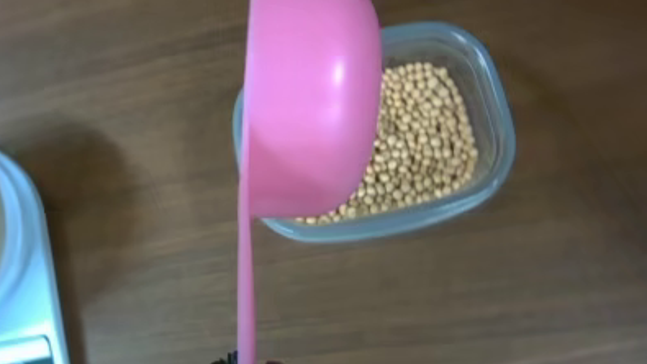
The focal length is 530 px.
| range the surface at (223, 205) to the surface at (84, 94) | 14.7 centimetres |
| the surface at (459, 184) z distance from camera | 35.2 centimetres |
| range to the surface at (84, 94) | 40.4 centimetres |
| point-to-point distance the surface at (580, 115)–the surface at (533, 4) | 8.9 centimetres |
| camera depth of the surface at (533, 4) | 41.6 centimetres |
